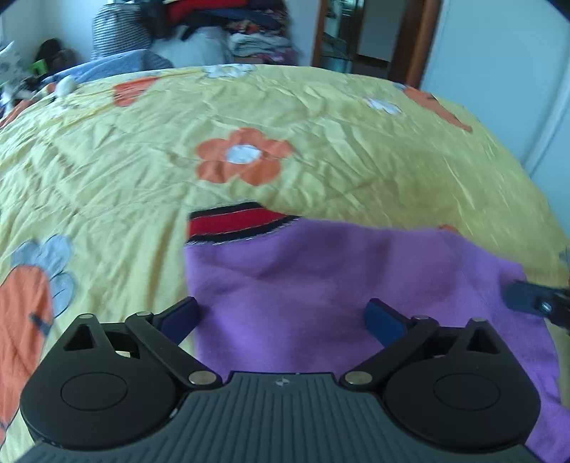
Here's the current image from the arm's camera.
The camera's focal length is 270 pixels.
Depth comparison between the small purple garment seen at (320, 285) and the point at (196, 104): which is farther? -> The point at (196, 104)
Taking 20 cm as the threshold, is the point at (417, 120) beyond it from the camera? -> Yep
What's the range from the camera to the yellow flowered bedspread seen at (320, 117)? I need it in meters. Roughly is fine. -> 0.31 m
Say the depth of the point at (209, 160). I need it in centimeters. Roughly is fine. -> 24 cm
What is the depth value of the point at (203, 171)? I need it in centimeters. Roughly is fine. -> 23 cm
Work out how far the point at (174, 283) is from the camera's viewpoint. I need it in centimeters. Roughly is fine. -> 16 cm
